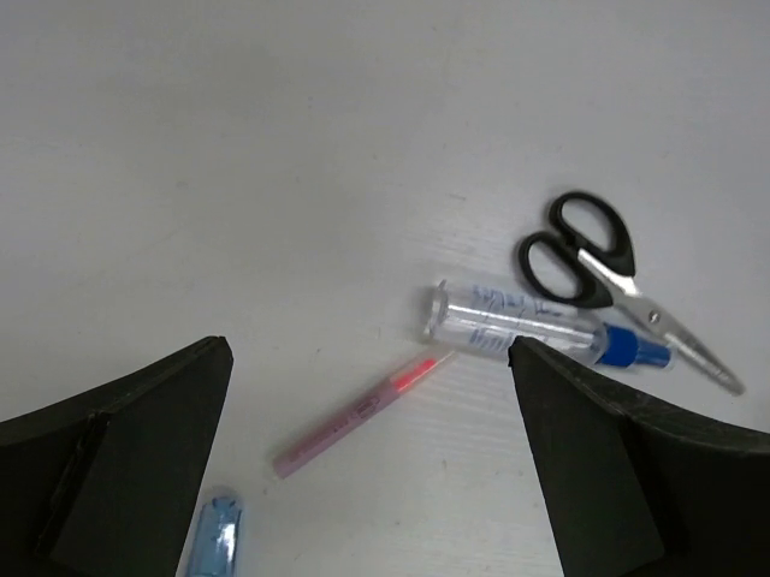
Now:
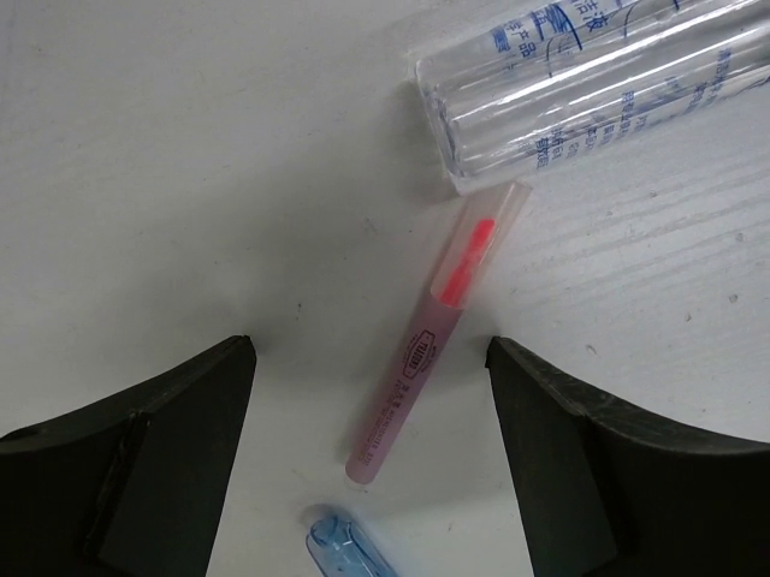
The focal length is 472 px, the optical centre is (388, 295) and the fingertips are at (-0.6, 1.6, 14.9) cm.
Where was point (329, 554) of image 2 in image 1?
[213, 522]
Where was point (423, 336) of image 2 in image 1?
[373, 398]
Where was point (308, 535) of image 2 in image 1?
[208, 503]
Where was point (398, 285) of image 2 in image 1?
[376, 366]
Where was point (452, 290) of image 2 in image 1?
[402, 382]
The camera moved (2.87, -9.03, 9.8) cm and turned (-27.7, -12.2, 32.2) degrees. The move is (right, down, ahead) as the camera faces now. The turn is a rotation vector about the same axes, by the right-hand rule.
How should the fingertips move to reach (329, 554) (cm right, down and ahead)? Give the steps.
Match in image 1: (213, 522)
Lens distortion: small
Corrected for the turn = (213, 522) rotated by (27.7, 12.2, -32.2) degrees = (398, 308)
Parallax in y = 308 − 554 = -246 px
Pixels from centre = 308 − 295 = 13 px
Depth = (focal length × move down − pixels from centre × move ahead) ÷ parallax = (472 × (-9.03) − 13 × 9.8) ÷ (-246) = (-4262.16 − 127.4) ÷ (-246) = -4389.56 ÷ (-246) = 17.8 cm
Right of the camera ≈ -2.3 cm
Down from the camera ≈ 9.9 cm
From the fingertips = (right, down, depth) − fingertips = (-2.3, 9.9, 17.8) − (-0.6, 1.6, 14.9) = (-1.7, 8.3, 2.9) cm
Between the fingers? no
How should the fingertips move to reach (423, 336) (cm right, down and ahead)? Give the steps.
Match in image 1: (373, 398)
Lens distortion: small
Corrected for the turn = (373, 398) rotated by (27.7, 12.2, -32.2) degrees = (466, 139)
Parallax in y = 139 − 336 = -197 px
Pixels from centre = 139 − 295 = -156 px
Depth = (focal length × move down − pixels from centre × move ahead) ÷ parallax = (472 × (-9.03) − (-156) × 9.8) ÷ (-197) = (-4262.16 − (-1528.8)) ÷ (-197) = -2733.36 ÷ (-197) = 13.9 cm
Right of the camera = (x − centre x) × depth ÷ focal length = (423 − 388) × 13.9 ÷ 472 = 1.0 cm
Down from the camera = (y − centre y) × depth ÷ focal length = (336 − 295) × 13.9 ÷ 472 = 1.2 cm
From the fingertips = (right, down, depth) − fingertips = (1.0, 1.2, 13.9) − (-0.6, 1.6, 14.9) = (1.6, -0.4, -1.0) cm
Between the fingers? maybe
